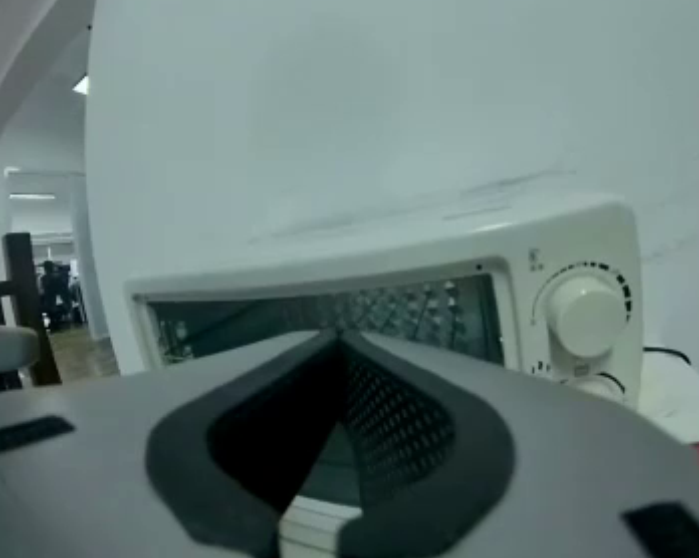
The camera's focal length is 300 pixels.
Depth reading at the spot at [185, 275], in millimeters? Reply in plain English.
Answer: The depth of the spot at [185, 275] is 240 millimetres.
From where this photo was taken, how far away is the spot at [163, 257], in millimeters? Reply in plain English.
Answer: The depth of the spot at [163, 257] is 597 millimetres.
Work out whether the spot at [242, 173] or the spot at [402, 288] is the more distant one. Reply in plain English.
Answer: Ranking the spot at [242, 173] and the spot at [402, 288] by depth, the farther comes out as the spot at [242, 173].
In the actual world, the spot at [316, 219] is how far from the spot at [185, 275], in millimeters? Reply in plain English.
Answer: Measured in 3D, the distance from the spot at [316, 219] to the spot at [185, 275] is 257 millimetres.
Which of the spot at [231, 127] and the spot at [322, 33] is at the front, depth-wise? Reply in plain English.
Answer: Of the two, the spot at [231, 127] and the spot at [322, 33], the one nearest the camera is the spot at [322, 33].
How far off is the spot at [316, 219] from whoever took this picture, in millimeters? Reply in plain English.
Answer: From the viewpoint of this photo, the spot at [316, 219] is 463 millimetres away.
